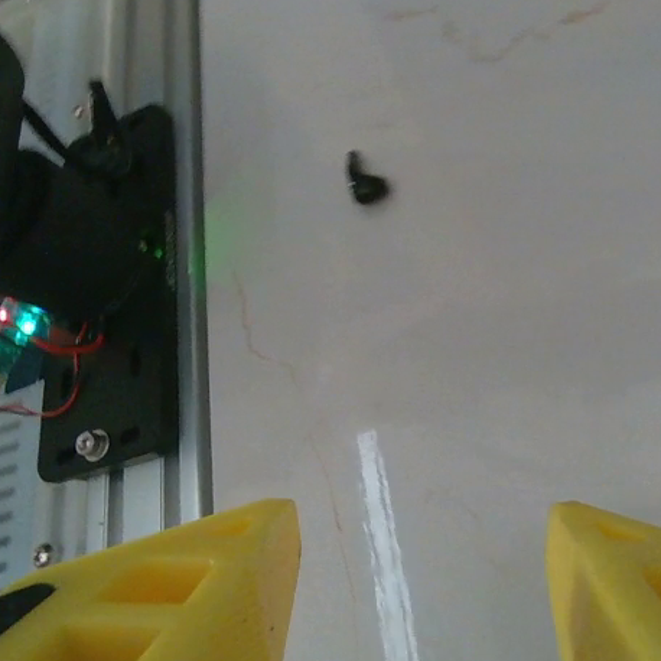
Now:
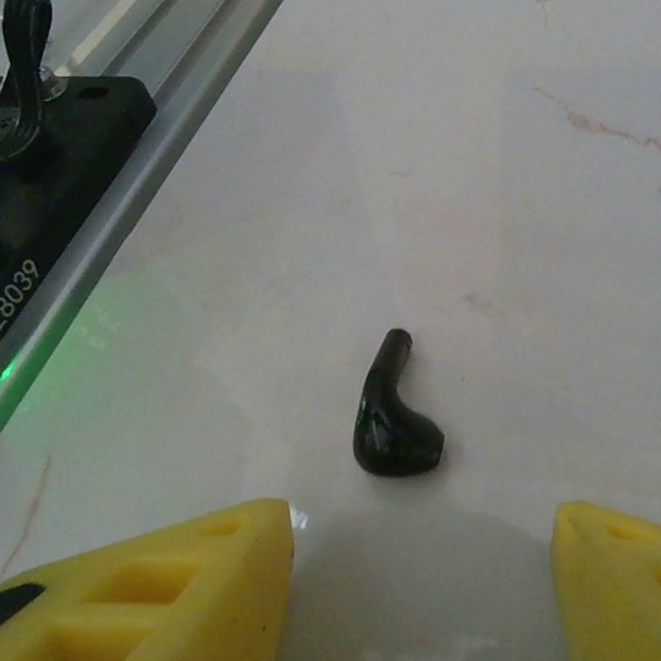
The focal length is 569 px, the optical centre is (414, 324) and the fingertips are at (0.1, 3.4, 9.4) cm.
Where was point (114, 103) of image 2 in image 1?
[150, 123]
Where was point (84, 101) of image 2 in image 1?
[135, 130]
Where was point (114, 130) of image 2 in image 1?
[161, 135]
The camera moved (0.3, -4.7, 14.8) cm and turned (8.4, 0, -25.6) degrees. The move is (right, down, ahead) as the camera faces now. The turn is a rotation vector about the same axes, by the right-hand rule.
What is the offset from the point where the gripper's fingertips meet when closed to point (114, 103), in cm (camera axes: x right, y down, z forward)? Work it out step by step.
Same point in image 1: (150, 123)
Lens distortion: small
With the camera's turn undone = (150, 123) rotated by (-8.4, 0, 25.6) degrees = (253, 122)
Disparity in x = 253 − 114 = 139 px
Pixels from centre = 253 − 414 = -161 px
Depth = (focal length × move right − pixels from centre × move ahead) ÷ disparity = (569 × 0.3 − (-161) × 14.8) ÷ 139 = (170.7 − (-2382.8)) ÷ 139 = 2553.5 ÷ 139 = 18.4 cm
Right of the camera ≈ -9.9 cm
Down from the camera ≈ -7.2 cm
From the fingertips = (right, down, depth) − fingertips = (-9.9, -7.2, 18.4) − (0.1, 3.4, 9.4) = (-10.0, -10.6, 9.0) cm
Between the fingers? no
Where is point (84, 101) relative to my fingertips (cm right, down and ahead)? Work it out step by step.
Same point in image 1: (135, 130)
Lens distortion: small
With the camera's turn undone = (135, 130) rotated by (-8.4, 0, 25.6) degrees = (237, 122)
Disparity in x = 237 − 84 = 153 px
Pixels from centre = 237 − 414 = -177 px
Depth = (focal length × move right − pixels from centre × move ahead) ÷ disparity = (569 × 0.3 − (-177) × 14.8) ÷ 153 = (170.7 − (-2619.6)) ÷ 153 = 2790.3 ÷ 153 = 18.2 cm
Right of the camera ≈ -10.7 cm
Down from the camera ≈ -7.2 cm
From the fingertips = (right, down, depth) − fingertips = (-10.7, -7.2, 18.2) − (0.1, 3.4, 9.4) = (-10.8, -10.6, 8.8) cm
Between the fingers? no
